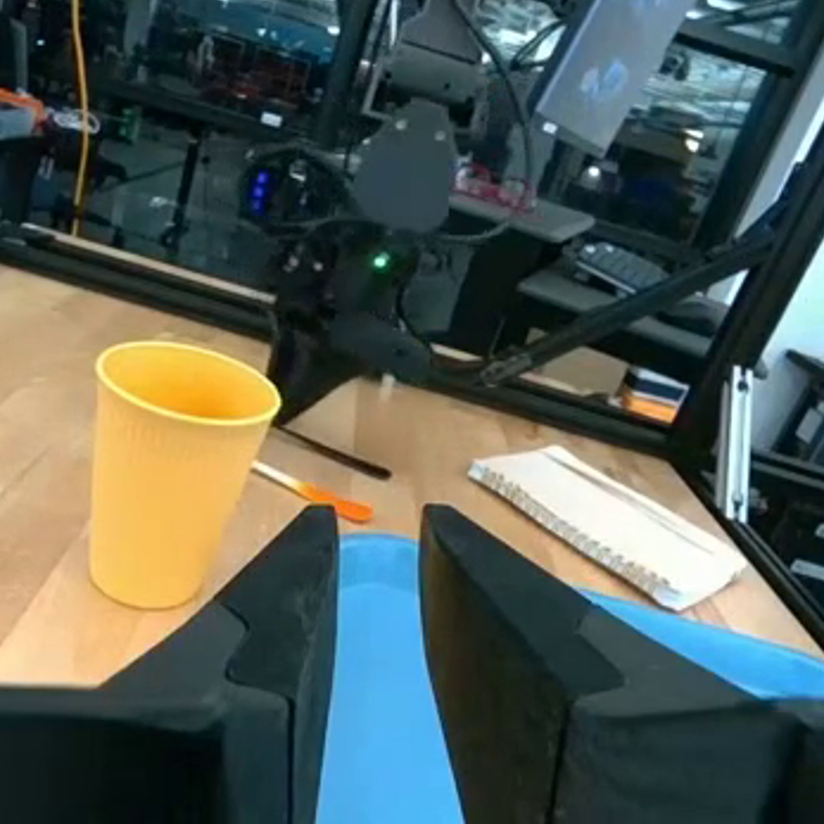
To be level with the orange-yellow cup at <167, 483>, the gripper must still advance 8 inches.
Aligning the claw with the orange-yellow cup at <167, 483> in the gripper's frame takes 3 inches to the left and 4 inches down.
